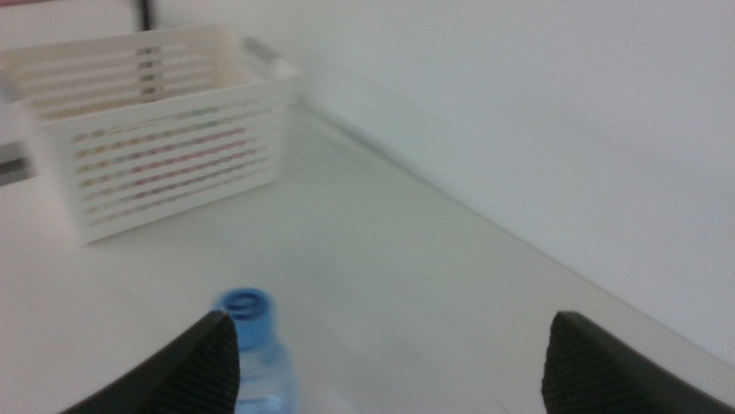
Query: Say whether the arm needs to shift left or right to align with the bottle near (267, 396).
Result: Confirmed: left.
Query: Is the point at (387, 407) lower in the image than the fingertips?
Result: Yes.
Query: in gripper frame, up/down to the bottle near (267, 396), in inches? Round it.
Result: Offset is 5 in down.
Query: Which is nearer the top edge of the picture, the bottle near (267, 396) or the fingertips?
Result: The fingertips are closer to the top edge than the bottle near (267, 396).
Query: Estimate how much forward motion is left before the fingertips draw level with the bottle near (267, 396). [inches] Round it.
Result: 5 in forward.
